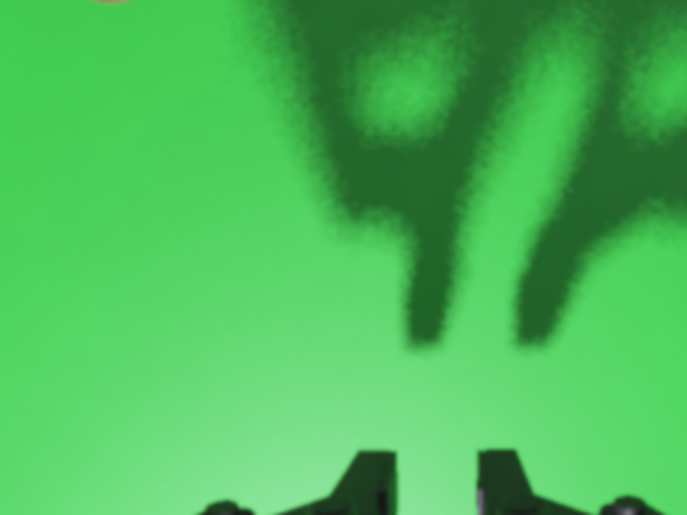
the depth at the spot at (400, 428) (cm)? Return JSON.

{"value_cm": 17.0}

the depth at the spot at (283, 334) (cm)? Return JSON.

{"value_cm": 17.0}

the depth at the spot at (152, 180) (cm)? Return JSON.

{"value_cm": 16.9}

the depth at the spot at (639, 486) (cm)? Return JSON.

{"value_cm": 16.5}

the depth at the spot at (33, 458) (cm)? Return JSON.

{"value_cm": 18.3}

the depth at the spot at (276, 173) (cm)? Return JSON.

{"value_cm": 16.5}

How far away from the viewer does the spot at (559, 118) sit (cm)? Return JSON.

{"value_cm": 15.4}

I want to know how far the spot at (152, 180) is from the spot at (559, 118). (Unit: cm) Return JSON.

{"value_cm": 8.0}

